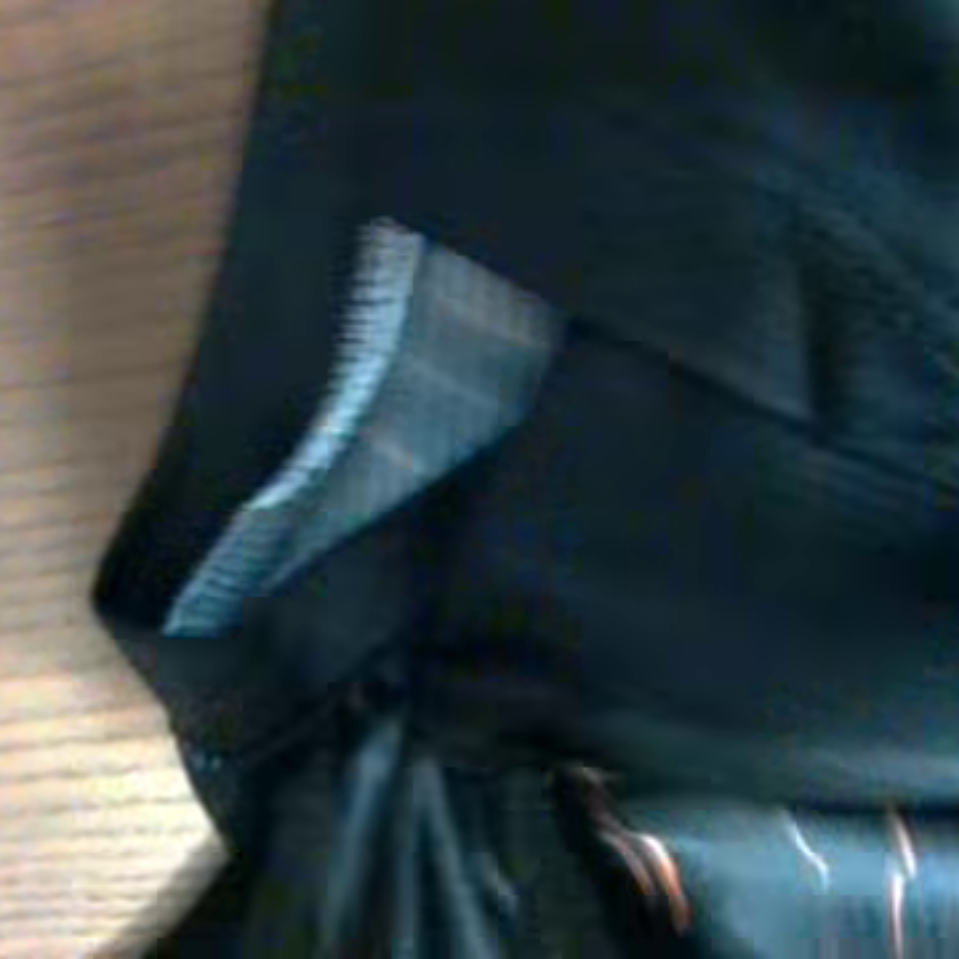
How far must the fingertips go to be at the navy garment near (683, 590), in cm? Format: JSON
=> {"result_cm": 3.7}
